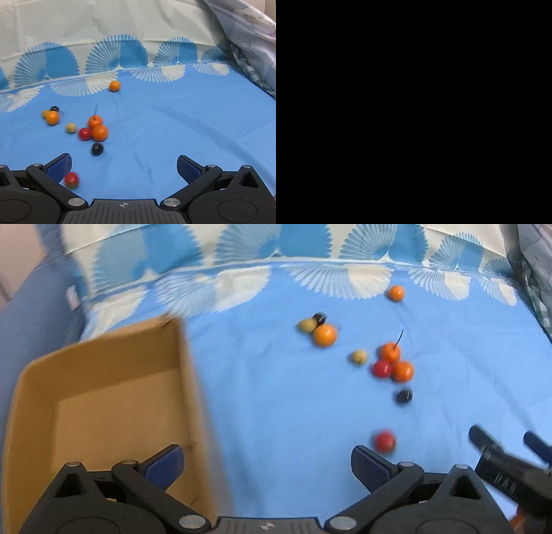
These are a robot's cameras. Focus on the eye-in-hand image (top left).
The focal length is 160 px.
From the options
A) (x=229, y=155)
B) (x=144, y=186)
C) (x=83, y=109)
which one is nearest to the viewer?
(x=144, y=186)

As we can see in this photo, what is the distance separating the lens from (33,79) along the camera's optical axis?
531 millimetres

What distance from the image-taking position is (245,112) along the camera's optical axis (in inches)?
18.39

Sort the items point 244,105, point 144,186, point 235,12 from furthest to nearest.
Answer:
point 235,12, point 244,105, point 144,186

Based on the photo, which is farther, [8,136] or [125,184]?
[8,136]

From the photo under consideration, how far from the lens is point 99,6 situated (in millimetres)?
524

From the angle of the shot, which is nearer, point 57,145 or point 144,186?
point 144,186

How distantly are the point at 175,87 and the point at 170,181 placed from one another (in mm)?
369

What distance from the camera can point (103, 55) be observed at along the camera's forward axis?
2.011 ft

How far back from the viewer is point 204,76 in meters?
0.66

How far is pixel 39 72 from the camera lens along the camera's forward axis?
1.747 ft

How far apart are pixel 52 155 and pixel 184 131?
32.2 cm

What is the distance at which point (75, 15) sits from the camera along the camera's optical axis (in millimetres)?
505

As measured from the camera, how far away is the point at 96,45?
0.59 meters

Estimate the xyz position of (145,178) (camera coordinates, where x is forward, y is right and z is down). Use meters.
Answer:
(0.289, 0.015, 0.126)

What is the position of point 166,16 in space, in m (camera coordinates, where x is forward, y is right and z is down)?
(0.635, 0.136, -0.430)

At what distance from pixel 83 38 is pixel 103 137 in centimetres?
41.8

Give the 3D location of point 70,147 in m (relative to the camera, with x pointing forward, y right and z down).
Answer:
(0.342, -0.155, 0.081)

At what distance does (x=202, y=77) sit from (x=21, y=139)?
69.3cm

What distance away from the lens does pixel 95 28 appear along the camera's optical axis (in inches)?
22.00

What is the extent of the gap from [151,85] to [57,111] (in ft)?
1.07

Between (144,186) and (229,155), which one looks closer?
(144,186)

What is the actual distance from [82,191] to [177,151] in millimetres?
215
